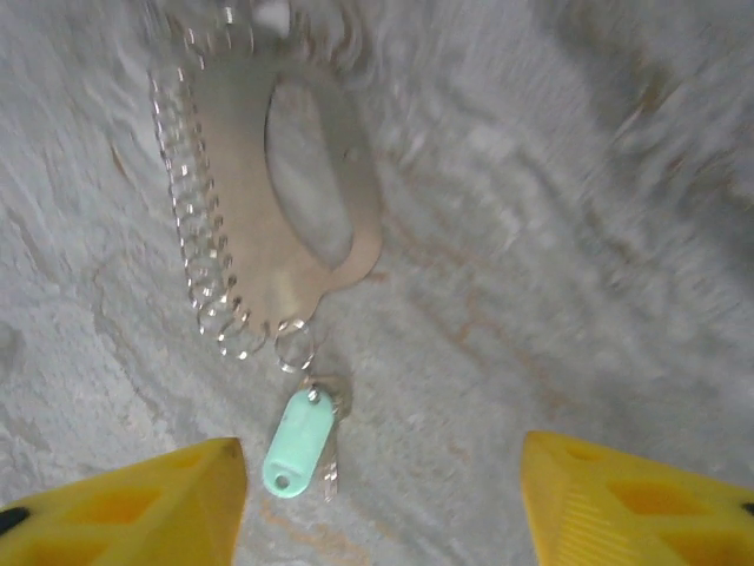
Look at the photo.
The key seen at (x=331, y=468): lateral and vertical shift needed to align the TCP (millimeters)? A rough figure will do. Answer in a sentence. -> That's 22 mm left and 91 mm down.
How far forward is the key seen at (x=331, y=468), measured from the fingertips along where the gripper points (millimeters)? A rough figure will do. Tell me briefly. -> Approx. 81 mm.
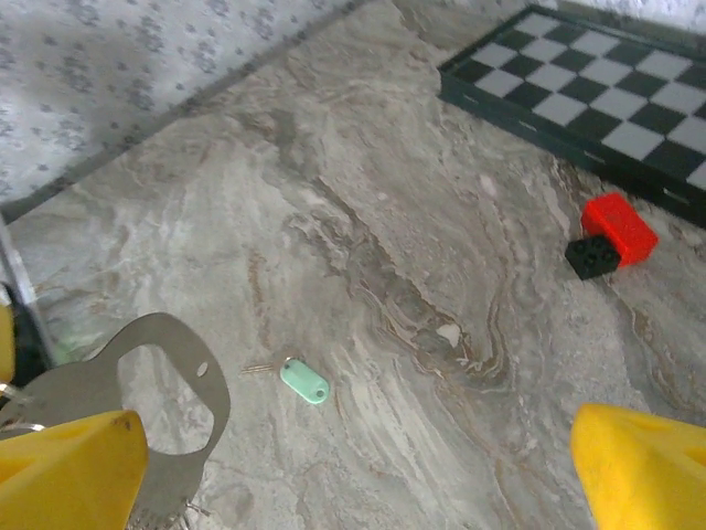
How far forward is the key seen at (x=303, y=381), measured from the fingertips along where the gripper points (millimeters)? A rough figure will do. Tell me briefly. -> Approx. 222 mm.
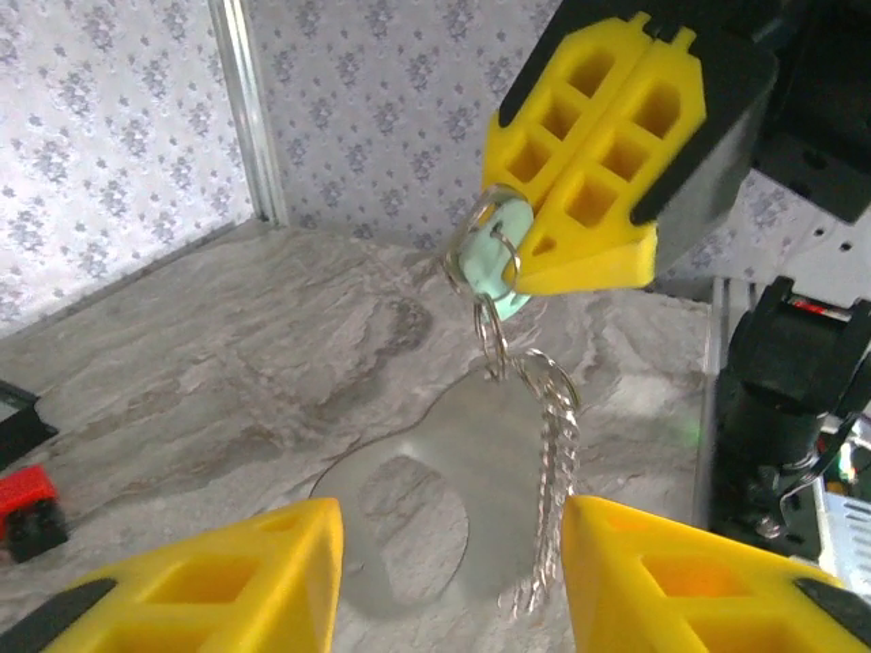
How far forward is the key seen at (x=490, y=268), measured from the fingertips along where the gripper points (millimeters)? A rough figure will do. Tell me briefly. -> Approx. 52 mm.
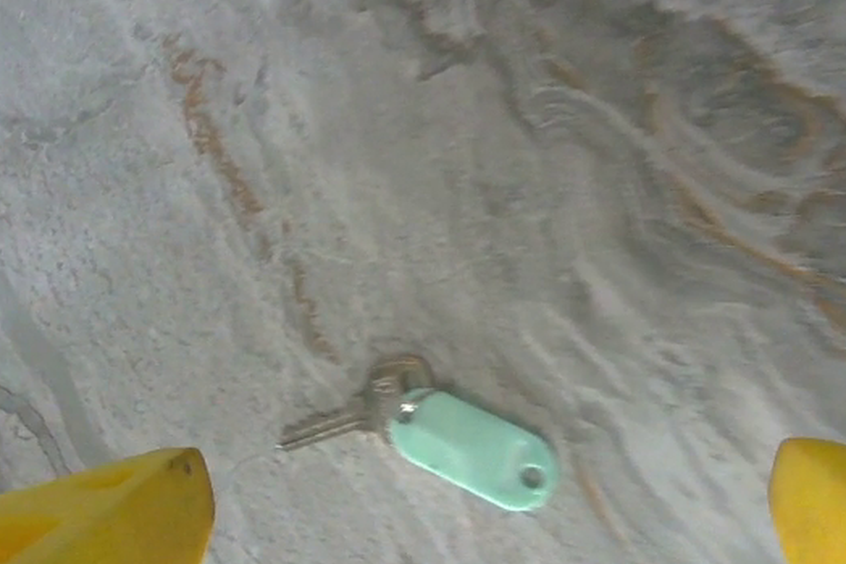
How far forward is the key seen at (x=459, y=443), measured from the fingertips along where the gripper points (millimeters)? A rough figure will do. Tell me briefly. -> Approx. 65 mm.
